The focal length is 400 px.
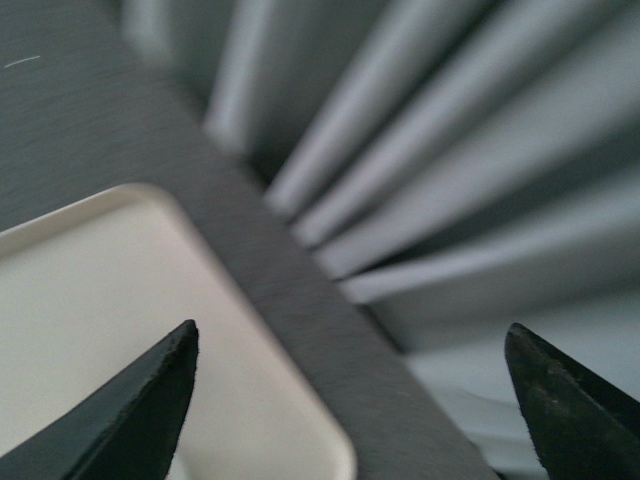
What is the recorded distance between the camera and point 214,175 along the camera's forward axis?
14.08 inches

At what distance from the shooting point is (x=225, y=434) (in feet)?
0.925

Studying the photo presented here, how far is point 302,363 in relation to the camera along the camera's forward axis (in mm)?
324

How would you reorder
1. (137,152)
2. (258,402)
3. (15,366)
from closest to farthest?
(15,366), (258,402), (137,152)

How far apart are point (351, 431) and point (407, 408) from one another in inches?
2.33

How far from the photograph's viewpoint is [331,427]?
0.312 metres

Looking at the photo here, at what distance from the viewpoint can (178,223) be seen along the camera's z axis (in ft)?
1.067

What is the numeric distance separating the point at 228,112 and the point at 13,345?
25.6 cm

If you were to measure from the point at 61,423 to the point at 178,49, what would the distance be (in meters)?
0.413

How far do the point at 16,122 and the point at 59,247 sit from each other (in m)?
0.113

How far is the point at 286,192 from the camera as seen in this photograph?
0.376 metres

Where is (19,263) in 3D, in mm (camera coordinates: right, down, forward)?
(-206, 13, 269)

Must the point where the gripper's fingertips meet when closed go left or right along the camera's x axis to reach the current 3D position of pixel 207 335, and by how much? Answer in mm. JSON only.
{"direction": "left", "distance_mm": 94}

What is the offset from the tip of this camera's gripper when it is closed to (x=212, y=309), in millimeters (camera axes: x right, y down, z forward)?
(-92, 28, 210)

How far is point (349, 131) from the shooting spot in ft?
1.058

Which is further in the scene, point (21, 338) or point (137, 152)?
point (137, 152)

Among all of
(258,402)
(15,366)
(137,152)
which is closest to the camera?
(15,366)

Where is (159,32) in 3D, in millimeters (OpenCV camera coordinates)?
(-161, -213, 395)

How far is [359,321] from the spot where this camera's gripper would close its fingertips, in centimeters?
26.5

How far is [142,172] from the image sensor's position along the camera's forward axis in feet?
1.089

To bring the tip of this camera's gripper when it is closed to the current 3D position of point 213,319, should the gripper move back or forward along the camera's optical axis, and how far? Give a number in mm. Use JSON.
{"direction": "forward", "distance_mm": 208}

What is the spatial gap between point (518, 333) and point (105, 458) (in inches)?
3.52

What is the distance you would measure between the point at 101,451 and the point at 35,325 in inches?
9.92

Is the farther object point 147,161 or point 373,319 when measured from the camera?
point 373,319

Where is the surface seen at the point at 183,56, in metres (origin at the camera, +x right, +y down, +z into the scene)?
(-0.137, -0.188, 0.395)

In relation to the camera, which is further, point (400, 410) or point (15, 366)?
point (400, 410)

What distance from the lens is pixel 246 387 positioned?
29.9 centimetres
